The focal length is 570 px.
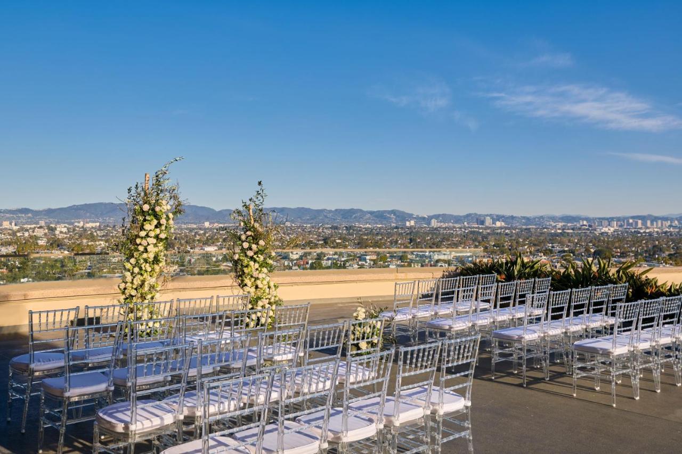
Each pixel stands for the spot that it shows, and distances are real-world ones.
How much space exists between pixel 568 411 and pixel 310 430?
3495 millimetres

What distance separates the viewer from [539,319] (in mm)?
11430

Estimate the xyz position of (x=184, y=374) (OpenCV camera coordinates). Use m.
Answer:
(-1.13, 1.07, 4.12)

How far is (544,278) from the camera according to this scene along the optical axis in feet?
38.8

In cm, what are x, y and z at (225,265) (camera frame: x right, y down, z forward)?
(-274, 92, 1349)

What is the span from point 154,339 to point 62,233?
877cm

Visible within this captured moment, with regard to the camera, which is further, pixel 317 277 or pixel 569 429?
pixel 317 277

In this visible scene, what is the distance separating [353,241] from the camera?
21141 millimetres

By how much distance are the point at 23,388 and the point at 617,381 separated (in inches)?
282

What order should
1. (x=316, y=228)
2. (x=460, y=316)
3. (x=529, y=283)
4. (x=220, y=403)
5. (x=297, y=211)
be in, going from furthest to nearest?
1. (x=297, y=211)
2. (x=316, y=228)
3. (x=529, y=283)
4. (x=460, y=316)
5. (x=220, y=403)

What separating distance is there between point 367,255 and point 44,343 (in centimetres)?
908

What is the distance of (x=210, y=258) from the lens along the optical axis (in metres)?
13.4

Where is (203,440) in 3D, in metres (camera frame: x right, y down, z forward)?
(-0.79, 1.24, 3.29)

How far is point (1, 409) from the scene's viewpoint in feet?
19.2

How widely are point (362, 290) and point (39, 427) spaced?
10977mm

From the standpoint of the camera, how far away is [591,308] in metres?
8.18

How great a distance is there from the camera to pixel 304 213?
4947 centimetres

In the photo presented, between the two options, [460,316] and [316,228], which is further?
[316,228]

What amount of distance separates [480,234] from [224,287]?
63.1 ft

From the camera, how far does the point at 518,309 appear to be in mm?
9453

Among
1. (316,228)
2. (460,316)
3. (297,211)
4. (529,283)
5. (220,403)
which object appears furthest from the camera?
(297,211)

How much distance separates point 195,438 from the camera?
171 inches

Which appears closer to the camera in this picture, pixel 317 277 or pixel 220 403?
pixel 220 403
